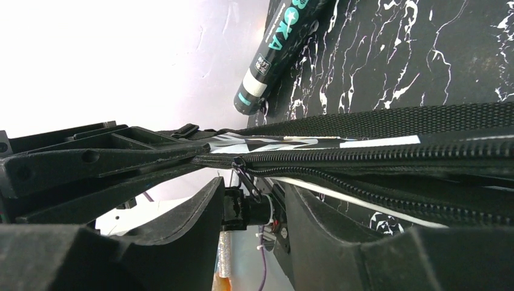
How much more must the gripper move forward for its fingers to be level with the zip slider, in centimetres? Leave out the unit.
1.1

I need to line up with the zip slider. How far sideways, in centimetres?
left 0.9

